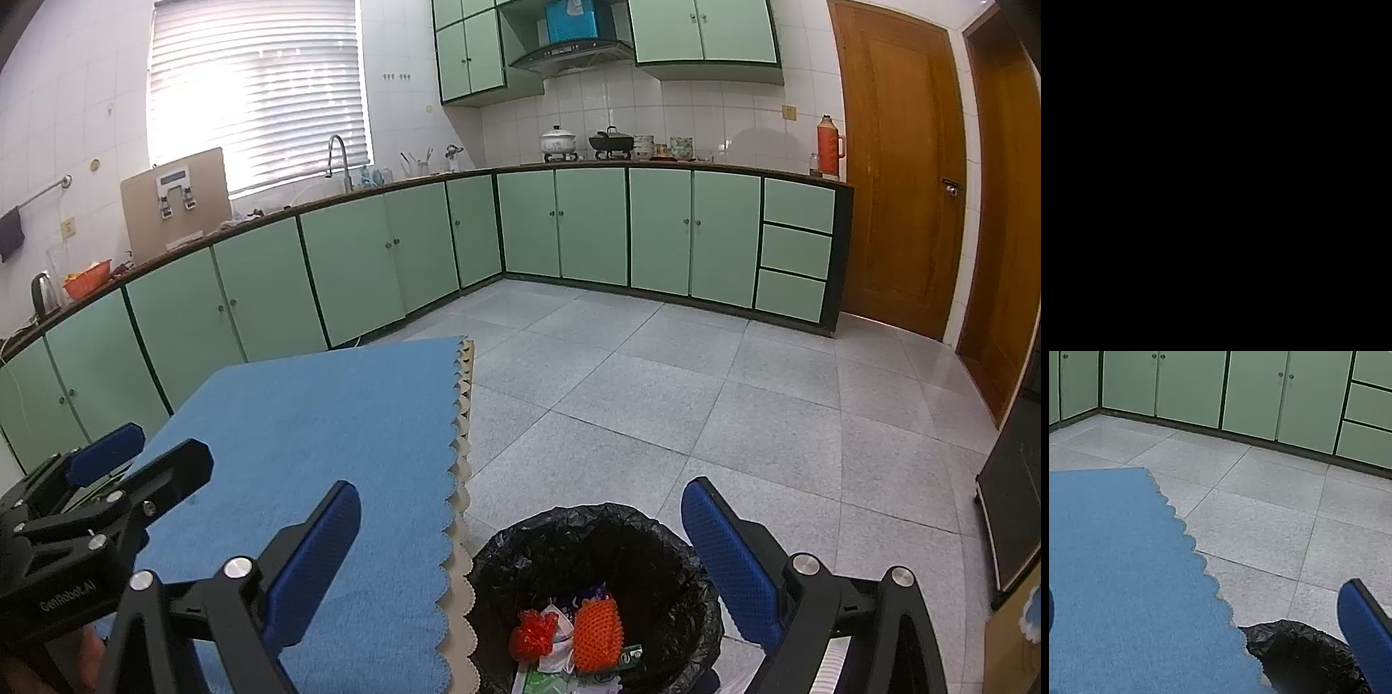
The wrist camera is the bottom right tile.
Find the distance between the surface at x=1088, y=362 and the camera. Somewhere near 2.27 meters.
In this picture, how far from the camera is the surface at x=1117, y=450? 2.03 meters, roughly.
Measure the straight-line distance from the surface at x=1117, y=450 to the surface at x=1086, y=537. Best guess: 1.70 meters.
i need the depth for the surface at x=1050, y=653 Its depth is about 0.29 meters.
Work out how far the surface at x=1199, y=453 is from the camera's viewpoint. Approximately 2.12 meters.
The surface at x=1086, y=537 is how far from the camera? 0.44 meters from the camera.
